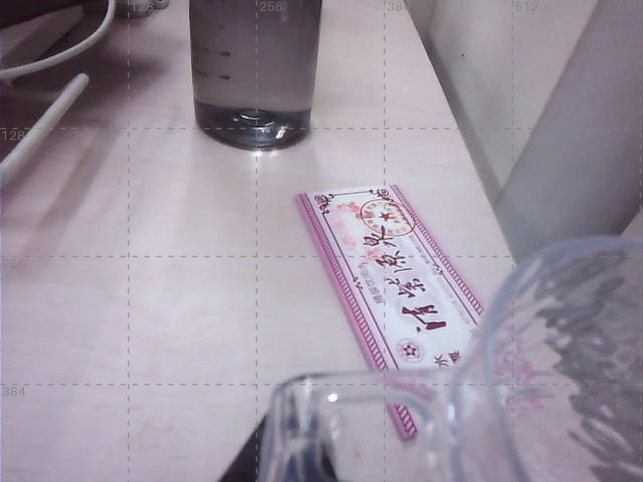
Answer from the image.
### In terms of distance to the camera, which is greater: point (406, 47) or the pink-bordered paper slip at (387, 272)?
Point (406, 47)

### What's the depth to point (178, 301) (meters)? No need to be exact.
Around 0.18 m

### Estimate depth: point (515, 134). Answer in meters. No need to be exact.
Around 0.31 m

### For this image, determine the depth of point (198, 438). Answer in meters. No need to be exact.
Around 0.14 m

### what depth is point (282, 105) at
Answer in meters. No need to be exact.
Around 0.26 m

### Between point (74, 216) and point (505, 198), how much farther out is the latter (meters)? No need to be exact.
Around 0.11 m

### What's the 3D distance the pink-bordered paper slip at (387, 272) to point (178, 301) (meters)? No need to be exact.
Around 0.09 m

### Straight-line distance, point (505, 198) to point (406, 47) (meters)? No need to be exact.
Around 0.20 m

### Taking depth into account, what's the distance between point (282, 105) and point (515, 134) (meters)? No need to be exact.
Around 0.16 m

